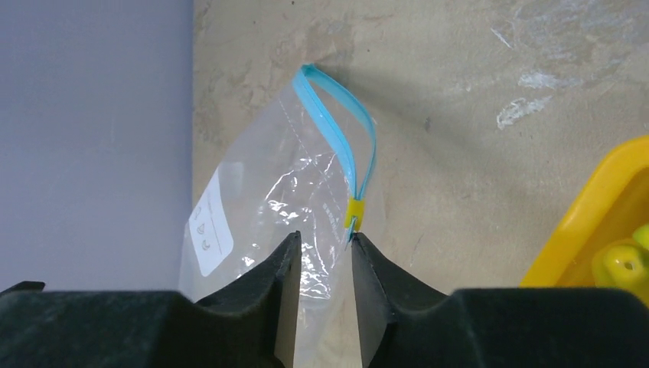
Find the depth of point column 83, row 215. 20.4 inches.
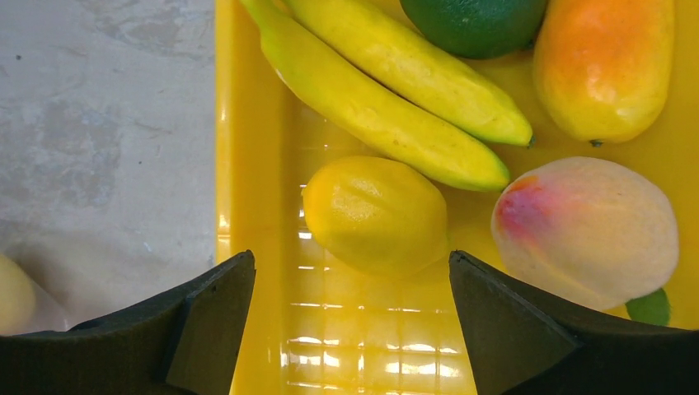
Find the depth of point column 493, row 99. 7.4 inches.
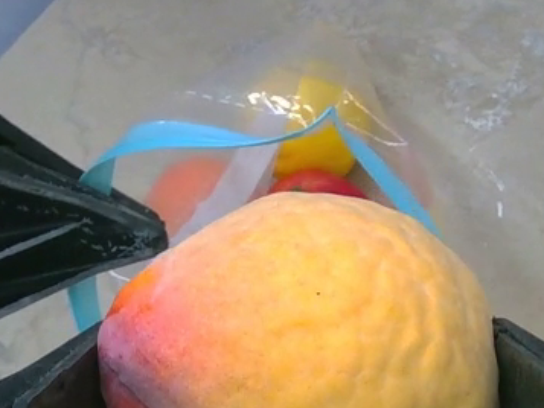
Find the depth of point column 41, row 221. 8.9 inches.
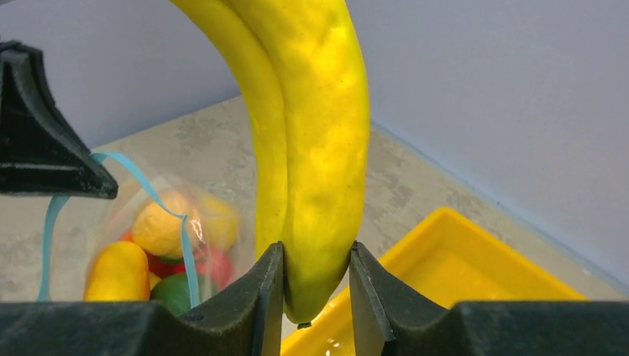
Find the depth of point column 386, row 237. 21.2 inches.
